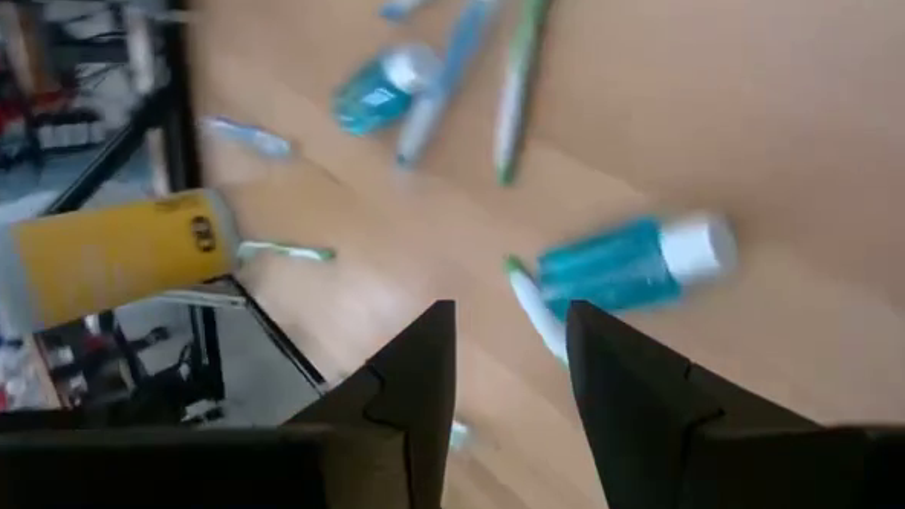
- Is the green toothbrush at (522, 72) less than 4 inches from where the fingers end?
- no
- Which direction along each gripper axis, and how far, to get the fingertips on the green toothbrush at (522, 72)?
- right by 0.6 inches; up by 1.8 inches; forward by 6.1 inches
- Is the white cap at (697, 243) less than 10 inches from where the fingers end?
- yes
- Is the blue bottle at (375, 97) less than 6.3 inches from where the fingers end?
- no
